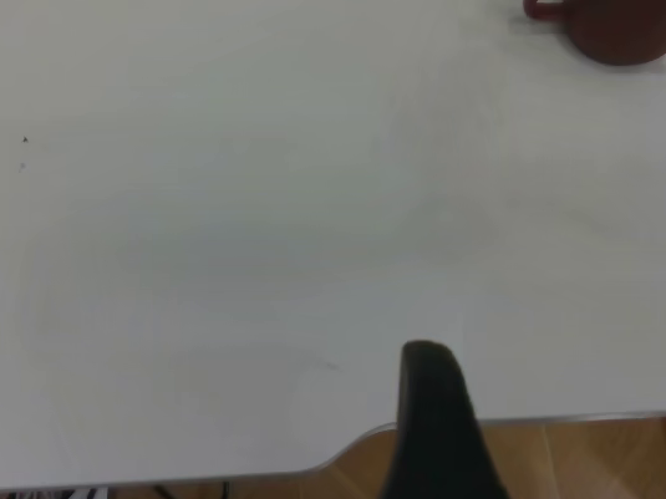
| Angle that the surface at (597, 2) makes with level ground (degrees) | 88 |
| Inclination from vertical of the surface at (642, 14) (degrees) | 2 |
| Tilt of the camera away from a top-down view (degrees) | 24 |
